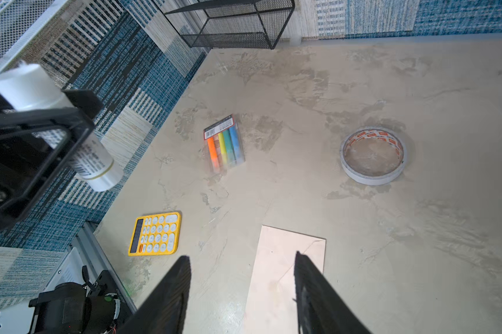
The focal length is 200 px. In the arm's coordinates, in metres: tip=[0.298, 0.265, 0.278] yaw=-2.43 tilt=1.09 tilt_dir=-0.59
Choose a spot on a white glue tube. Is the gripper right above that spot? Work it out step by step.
White glue tube: pixel (96, 165)
Where the gripper would land: (319, 280)
Offset right in the picture ≈ -0.108 m
Offset up in the picture ≈ 0.067 m
Picture right, in the arm's axes = (cos(yaw), sin(yaw)) = (cos(-2.43), sin(-2.43)) = (-0.757, -0.653)
Picture up, in the arm's axes = (-sin(yaw), cos(yaw)) = (0.653, -0.757)
Move = offset right × picture right + offset up × picture up = -0.108 × (-0.757, -0.653) + 0.067 × (0.653, -0.757) = (0.126, 0.020) m
Goal = tip + move = (0.298, 0.265) + (0.126, 0.020) = (0.424, 0.285) m
Distance to move = √(0.126² + 0.020²) = 0.128 m
Lined up (within 0.02 m)? 0.128 ≥ 0.02, so no
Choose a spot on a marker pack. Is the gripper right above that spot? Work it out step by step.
Marker pack: pixel (224, 145)
Where the gripper would land: (319, 280)
Offset right in the picture ≈ -0.164 m
Offset up in the picture ≈ 0.268 m
Picture right, in the arm's axes = (cos(yaw), sin(yaw)) = (cos(-2.43), sin(-2.43)) = (-0.757, -0.653)
Picture up, in the arm's axes = (-sin(yaw), cos(yaw)) = (0.653, -0.757)
Move = offset right × picture right + offset up × picture up = -0.164 × (-0.757, -0.653) + 0.268 × (0.653, -0.757) = (0.299, -0.096) m
Goal = tip + move = (0.298, 0.265) + (0.299, -0.096) = (0.597, 0.169) m
Distance to move = √(0.299² + (-0.096)²) = 0.314 m
Lined up (within 0.02 m)? 0.314 ≥ 0.02, so no
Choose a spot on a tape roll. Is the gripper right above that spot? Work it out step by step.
Tape roll: pixel (372, 155)
Where the gripper would land: (319, 280)
Offset right in the picture ≈ 0.121 m
Offset up in the picture ≈ 0.170 m
Picture right, in the arm's axes = (cos(yaw), sin(yaw)) = (cos(-2.43), sin(-2.43)) = (-0.757, -0.653)
Picture up, in the arm's axes = (-sin(yaw), cos(yaw)) = (0.653, -0.757)
Move = offset right × picture right + offset up × picture up = 0.121 × (-0.757, -0.653) + 0.170 × (0.653, -0.757) = (0.019, -0.208) m
Goal = tip + move = (0.298, 0.265) + (0.019, -0.208) = (0.317, 0.057) m
Distance to move = √(0.019² + (-0.208)²) = 0.209 m
Lined up (within 0.02 m)? 0.209 ≥ 0.02, so no
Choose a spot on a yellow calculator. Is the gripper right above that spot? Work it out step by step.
Yellow calculator: pixel (154, 234)
Where the gripper would land: (319, 280)
Offset right in the picture ≈ -0.349 m
Offset up in the picture ≈ 0.093 m
Picture right, in the arm's axes = (cos(yaw), sin(yaw)) = (cos(-2.43), sin(-2.43)) = (-0.757, -0.653)
Picture up, in the arm's axes = (-sin(yaw), cos(yaw)) = (0.653, -0.757)
Move = offset right × picture right + offset up × picture up = -0.349 × (-0.757, -0.653) + 0.093 × (0.653, -0.757) = (0.325, 0.157) m
Goal = tip + move = (0.298, 0.265) + (0.325, 0.157) = (0.623, 0.422) m
Distance to move = √(0.325² + 0.157²) = 0.361 m
Lined up (within 0.02 m)? 0.361 ≥ 0.02, so no
